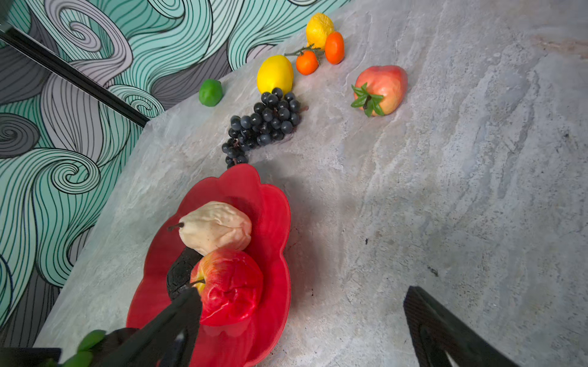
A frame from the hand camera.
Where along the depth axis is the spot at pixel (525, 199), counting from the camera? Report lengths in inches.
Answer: around 6.7 in
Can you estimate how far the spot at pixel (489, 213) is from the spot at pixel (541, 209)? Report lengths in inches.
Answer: around 1.3 in
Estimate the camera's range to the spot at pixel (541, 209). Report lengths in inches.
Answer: around 6.4 in
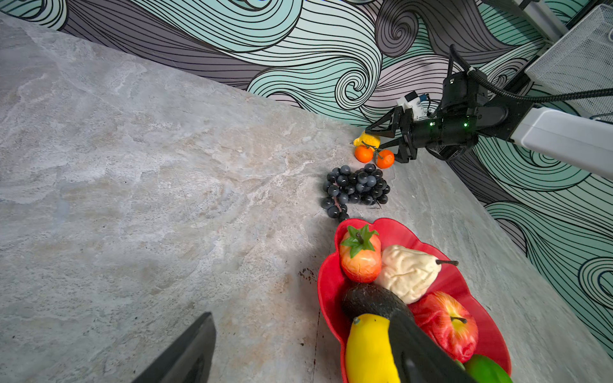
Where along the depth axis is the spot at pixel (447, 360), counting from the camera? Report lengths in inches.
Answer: around 2.6 in
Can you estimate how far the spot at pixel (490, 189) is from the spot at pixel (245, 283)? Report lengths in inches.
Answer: around 32.4 in
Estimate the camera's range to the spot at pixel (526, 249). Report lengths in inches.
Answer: around 24.0 in
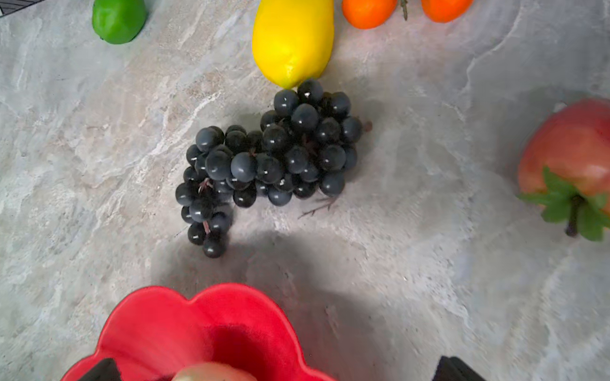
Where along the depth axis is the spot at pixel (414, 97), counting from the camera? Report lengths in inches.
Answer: around 9.8 in
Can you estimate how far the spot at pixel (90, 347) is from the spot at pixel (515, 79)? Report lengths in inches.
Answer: around 15.8 in
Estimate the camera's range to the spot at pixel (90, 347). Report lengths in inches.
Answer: around 10.7 in
